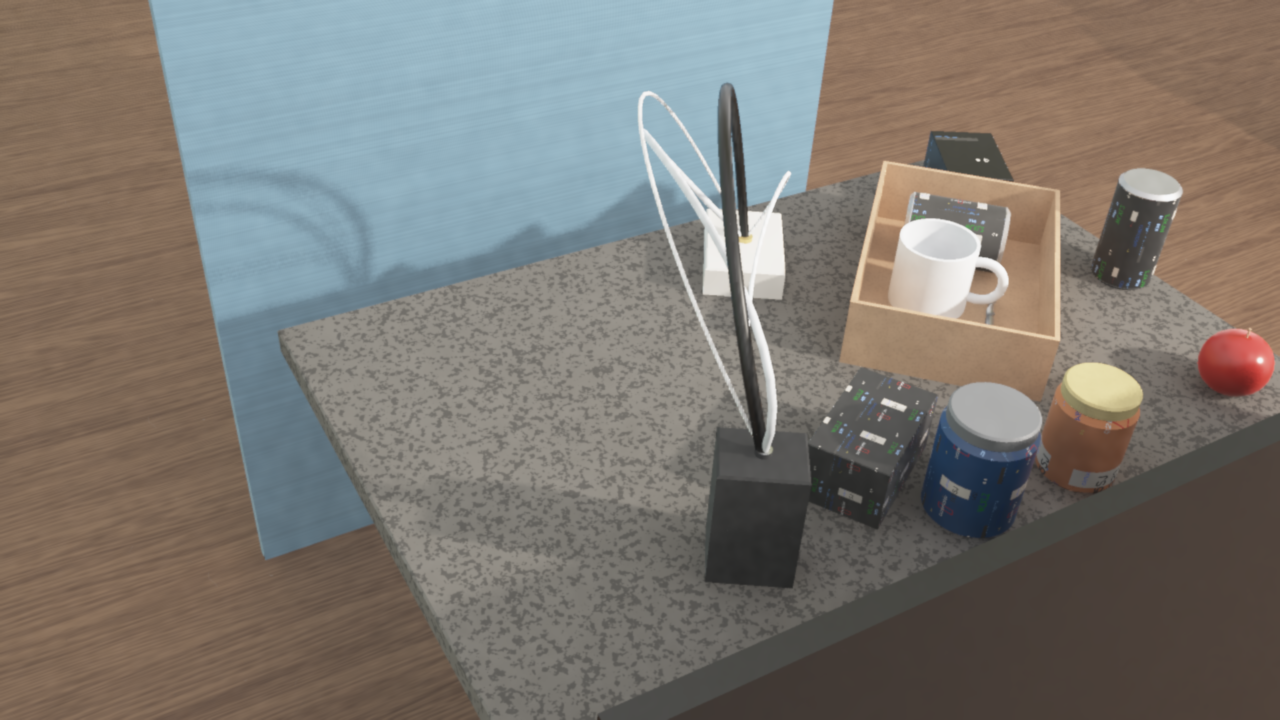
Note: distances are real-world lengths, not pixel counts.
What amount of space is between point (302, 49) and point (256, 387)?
0.480m

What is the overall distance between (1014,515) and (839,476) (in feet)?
0.508

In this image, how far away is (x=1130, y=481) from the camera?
2.628 ft

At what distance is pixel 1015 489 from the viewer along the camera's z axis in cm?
102.8

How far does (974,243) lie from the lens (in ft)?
4.267

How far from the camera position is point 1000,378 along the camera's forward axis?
47.73 inches

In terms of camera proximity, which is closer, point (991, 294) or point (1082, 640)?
point (1082, 640)

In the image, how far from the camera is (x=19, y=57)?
316.6 centimetres

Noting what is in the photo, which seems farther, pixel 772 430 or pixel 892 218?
pixel 892 218

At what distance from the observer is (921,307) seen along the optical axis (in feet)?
4.263

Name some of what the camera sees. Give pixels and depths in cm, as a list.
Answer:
- mug [939,277]: 127.3 cm

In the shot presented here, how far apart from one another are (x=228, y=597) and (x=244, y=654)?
113 mm

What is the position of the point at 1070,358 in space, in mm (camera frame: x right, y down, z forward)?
(445, -2, 1275)

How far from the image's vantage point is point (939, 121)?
10.231ft

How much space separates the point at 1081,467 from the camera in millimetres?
1091

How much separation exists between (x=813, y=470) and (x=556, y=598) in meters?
0.249

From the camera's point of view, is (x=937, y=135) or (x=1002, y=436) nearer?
(x=1002, y=436)

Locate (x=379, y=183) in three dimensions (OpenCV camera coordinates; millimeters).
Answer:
(-336, -228, 1590)
